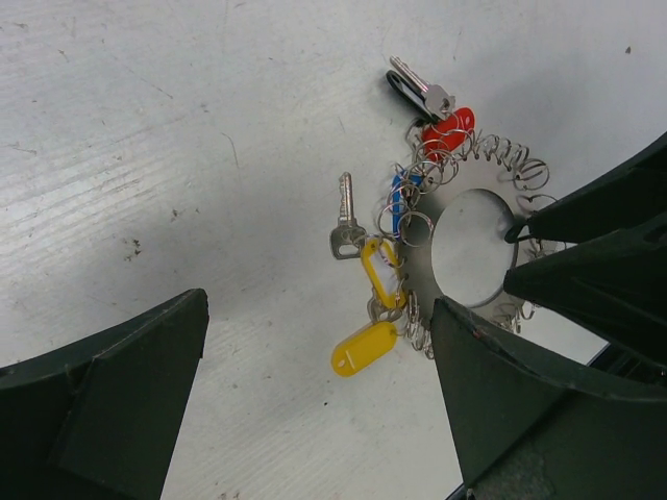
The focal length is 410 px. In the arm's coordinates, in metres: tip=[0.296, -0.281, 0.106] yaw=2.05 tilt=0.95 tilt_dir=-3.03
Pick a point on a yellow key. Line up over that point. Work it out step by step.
Yellow key: pixel (373, 341)
Going straight down, the gripper lands at: (252, 280)
Gap right in the image ≈ 0.079 m
Gap up in the image ≈ -0.042 m
Image right, in the arm's axes = (cos(yaw), sin(yaw)) = (cos(2.05), sin(2.05)) = (-0.461, 0.887)
Image up, in the arm's axes = (-sin(yaw), cos(yaw)) = (-0.887, -0.461)
Move = gap right × image right + gap up × image up = 0.079 × (-0.461, 0.887) + (-0.042) × (-0.887, -0.461) = (0.001, 0.089) m
Goal = tip + move = (0.296, -0.281) + (0.001, 0.089) = (0.297, -0.192) m
Distance to move = √(0.001² + 0.089²) = 0.089 m
Lined up before moving (within 0.02 m)? 0.089 ≥ 0.02, so no
